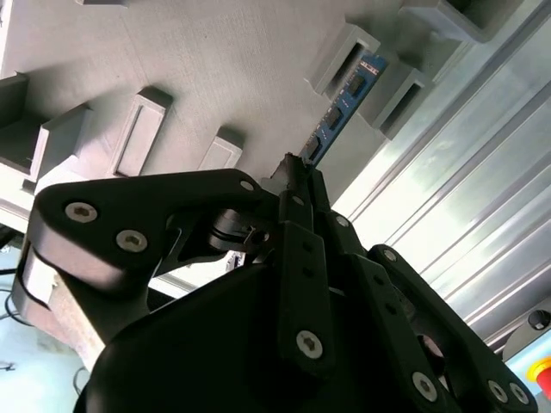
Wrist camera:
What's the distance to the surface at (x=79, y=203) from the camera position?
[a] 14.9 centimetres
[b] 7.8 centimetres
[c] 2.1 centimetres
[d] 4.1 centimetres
b
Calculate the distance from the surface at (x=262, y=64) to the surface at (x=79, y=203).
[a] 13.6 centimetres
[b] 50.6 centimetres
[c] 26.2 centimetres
a
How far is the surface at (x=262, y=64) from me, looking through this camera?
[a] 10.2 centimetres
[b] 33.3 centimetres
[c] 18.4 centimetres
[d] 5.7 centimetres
c
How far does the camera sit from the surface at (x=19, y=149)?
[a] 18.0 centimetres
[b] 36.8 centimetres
a
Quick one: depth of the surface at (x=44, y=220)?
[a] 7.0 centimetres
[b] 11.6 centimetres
a
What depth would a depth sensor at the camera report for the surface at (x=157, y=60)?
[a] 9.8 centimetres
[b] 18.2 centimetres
b
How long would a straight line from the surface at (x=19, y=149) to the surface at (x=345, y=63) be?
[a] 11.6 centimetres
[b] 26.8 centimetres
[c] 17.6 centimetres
c
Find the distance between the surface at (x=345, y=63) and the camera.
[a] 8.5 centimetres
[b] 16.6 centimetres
b
